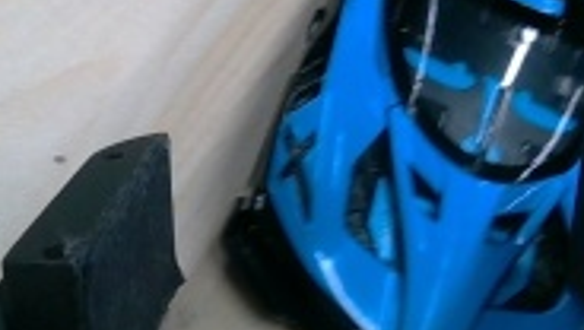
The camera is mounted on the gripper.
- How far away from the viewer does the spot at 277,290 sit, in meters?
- 0.109 m
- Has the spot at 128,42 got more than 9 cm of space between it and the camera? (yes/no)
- Yes
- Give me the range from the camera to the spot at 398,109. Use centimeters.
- 11.3 cm
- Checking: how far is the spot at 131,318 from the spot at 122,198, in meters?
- 0.014 m
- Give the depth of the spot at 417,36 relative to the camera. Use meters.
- 0.120 m
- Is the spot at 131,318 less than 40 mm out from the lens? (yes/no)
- No
